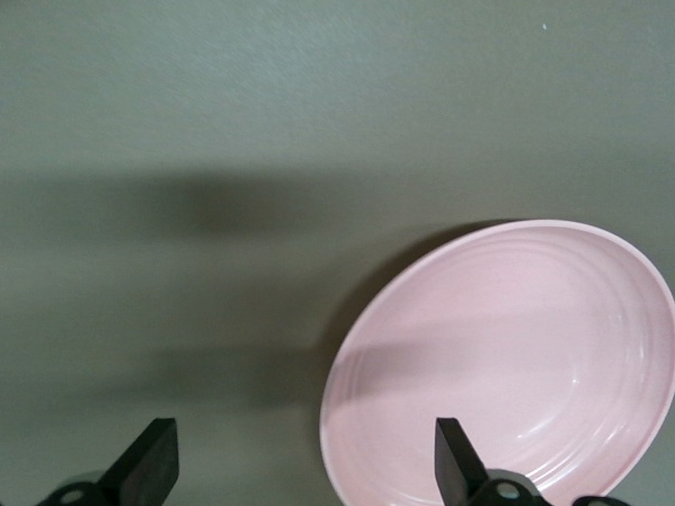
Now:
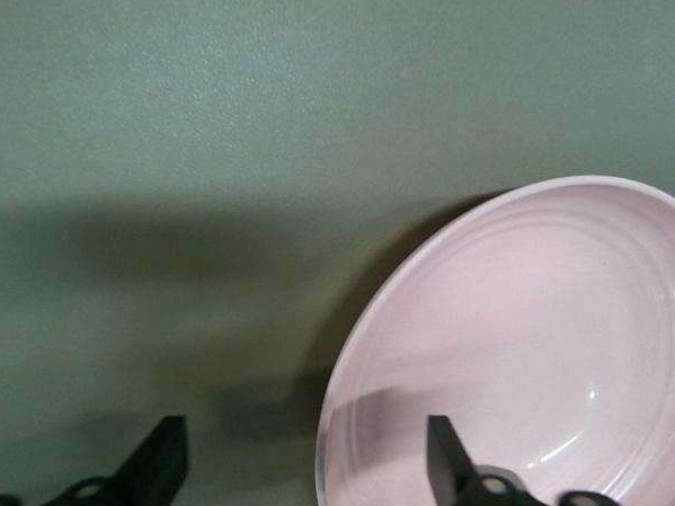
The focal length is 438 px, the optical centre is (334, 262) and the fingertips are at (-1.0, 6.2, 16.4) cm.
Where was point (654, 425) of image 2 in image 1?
[604, 420]
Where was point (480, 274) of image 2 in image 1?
[469, 283]
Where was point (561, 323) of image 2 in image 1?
[537, 330]
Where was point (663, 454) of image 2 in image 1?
[606, 445]
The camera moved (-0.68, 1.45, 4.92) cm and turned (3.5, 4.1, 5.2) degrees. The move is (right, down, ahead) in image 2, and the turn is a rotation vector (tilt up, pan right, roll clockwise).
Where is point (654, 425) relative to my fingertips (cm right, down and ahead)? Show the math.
In image 1: (604, 420)
Lens distortion: small
Corrected for the turn = (604, 420) rotated by (-3.5, -4.1, -5.2) degrees = (582, 420)
Parallax in x = 582 − 654 = -72 px
Pixels from centre = 582 − 334 = 248 px
Depth = (focal length × move right − pixels from centre × move ahead) / parallax = (438 × (-0.68) − 248 × 4.92) / (-72) = (-297.84 − 1220.16) / (-72) = -1518 / (-72) = 21.1 cm
Right of the camera ≈ 15.6 cm
Down from the camera ≈ 7.9 cm
From the fingertips = (right, down, depth) − fingertips = (15.6, 7.9, 21.1) − (-1.0, 6.2, 16.4) = (16.6, 1.7, 4.7) cm
Is that point where the fingertips would close? no
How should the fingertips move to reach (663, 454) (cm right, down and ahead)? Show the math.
In image 1: (606, 445)
Lens distortion: small
Corrected for the turn = (606, 445) rotated by (-3.5, -4.1, -5.2) degrees = (587, 445)
Parallax in x = 587 − 663 = -76 px
Pixels from centre = 587 − 334 = 253 px
Depth = (focal length × move right − pixels from centre × move ahead) / parallax = (438 × (-0.68) − 253 × 4.92) / (-76) = (-297.84 − 1244.76) / (-76) = -1542.6 / (-76) = 20.3 cm
Right of the camera ≈ 15.4 cm
Down from the camera ≈ 9.0 cm
From the fingertips = (right, down, depth) − fingertips = (15.4, 9.0, 20.3) − (-1.0, 6.2, 16.4) = (16.4, 2.8, 3.9) cm
Is that point where the fingertips would close? no
